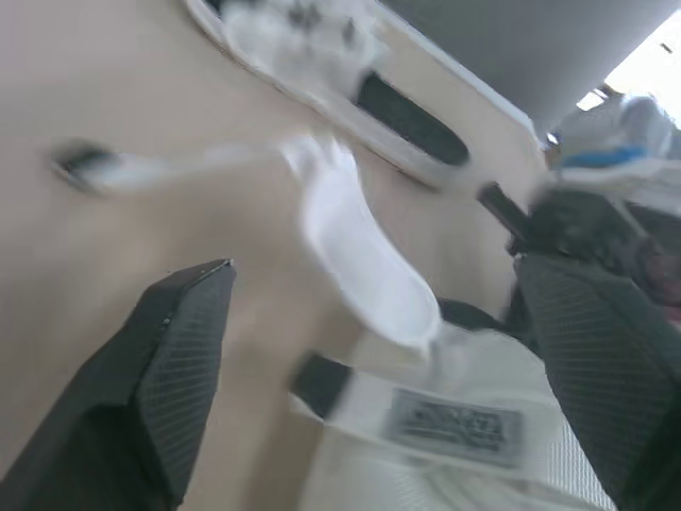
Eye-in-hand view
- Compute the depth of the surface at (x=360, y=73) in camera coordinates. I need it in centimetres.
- Roughly 31.6 centimetres
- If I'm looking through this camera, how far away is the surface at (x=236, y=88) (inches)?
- Roughly 12.3 inches
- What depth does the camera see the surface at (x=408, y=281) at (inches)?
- Roughly 6.4 inches
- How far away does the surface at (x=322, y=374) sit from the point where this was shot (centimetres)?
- Roughly 14.4 centimetres
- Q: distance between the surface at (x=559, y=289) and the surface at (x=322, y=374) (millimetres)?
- Roughly 85 millimetres
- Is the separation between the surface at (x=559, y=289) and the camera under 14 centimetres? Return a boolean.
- True
